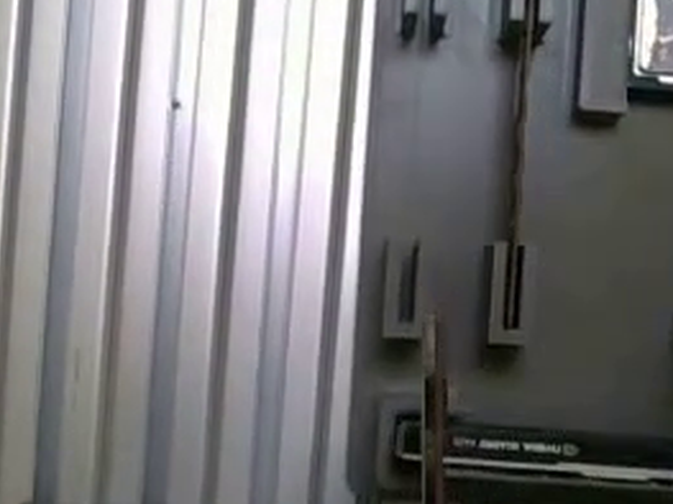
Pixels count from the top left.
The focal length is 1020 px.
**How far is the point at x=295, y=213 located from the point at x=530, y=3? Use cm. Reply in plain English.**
The vector from the point at x=295, y=213 to the point at x=530, y=3 has a length of 10.9 centimeters.

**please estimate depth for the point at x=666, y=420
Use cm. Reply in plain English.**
The distance between the lens and the point at x=666, y=420 is 35.9 centimeters.

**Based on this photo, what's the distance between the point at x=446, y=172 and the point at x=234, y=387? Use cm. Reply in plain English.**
The distance of the point at x=446, y=172 from the point at x=234, y=387 is about 10.9 centimeters.

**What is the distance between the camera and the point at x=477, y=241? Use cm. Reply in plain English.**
The camera is separated from the point at x=477, y=241 by 36.4 centimeters.

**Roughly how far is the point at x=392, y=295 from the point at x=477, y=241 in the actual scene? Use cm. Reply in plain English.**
The Euclidean distance from the point at x=392, y=295 to the point at x=477, y=241 measures 4.0 centimeters.

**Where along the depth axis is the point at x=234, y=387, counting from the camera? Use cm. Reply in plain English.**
The estimated depth of the point at x=234, y=387 from the camera is 36.7 centimeters.

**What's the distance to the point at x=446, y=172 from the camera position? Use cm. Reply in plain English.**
Along the camera's viewing axis, the point at x=446, y=172 is 36.7 centimeters out.

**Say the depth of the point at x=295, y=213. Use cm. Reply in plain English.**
From the viewpoint of this photo, the point at x=295, y=213 is 37.3 centimeters away.

